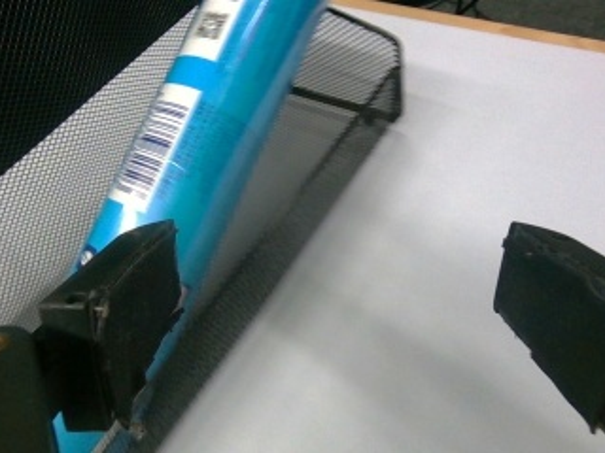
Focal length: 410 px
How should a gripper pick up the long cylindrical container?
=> Close the fingers gently across its rounded sides, keeping clear of the mesh, and lift it slowly.
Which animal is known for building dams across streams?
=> The beaver
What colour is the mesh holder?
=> The mesh holder is black.
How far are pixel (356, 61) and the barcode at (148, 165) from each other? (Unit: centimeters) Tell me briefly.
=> From pixel (356, 61) to the barcode at (148, 165) it is 16.0 cm.
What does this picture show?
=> A robot gripper's dark fingers are open over a pale tabletop, with a shiny cylindrical container lying in a black mesh holder on the left.
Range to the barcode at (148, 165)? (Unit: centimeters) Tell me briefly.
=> The estimated depth of the barcode at (148, 165) from the camera is 18.4 cm.
